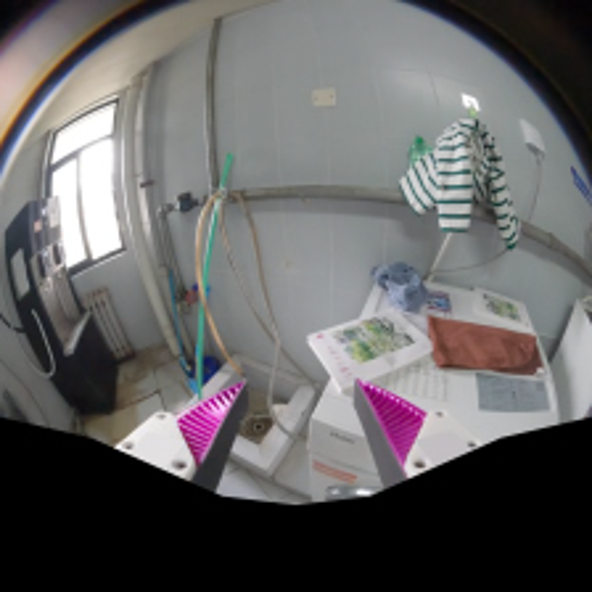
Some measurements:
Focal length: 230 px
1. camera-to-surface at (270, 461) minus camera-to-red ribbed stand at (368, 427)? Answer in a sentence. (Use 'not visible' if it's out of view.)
not visible
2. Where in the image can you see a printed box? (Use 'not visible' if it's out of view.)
(371, 342)
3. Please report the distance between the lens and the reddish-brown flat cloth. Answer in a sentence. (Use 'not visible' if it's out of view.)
It's roughly 37.5 cm from the lens.
